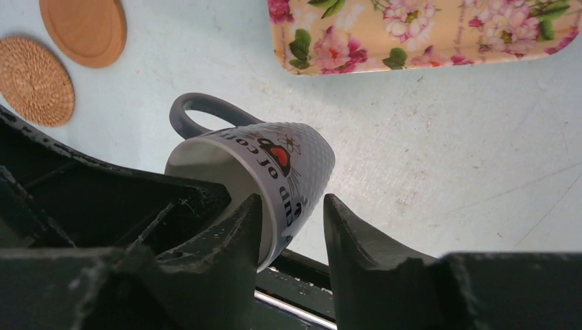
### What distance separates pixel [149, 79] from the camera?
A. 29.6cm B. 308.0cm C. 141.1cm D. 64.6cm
A.

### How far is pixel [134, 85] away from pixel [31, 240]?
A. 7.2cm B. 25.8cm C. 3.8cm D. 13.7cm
B.

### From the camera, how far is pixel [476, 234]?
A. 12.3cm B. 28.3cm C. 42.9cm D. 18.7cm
B.

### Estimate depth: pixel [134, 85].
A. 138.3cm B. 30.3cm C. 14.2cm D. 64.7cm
B.

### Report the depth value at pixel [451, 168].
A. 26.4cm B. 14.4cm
A.

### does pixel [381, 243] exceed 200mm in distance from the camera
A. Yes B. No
B.

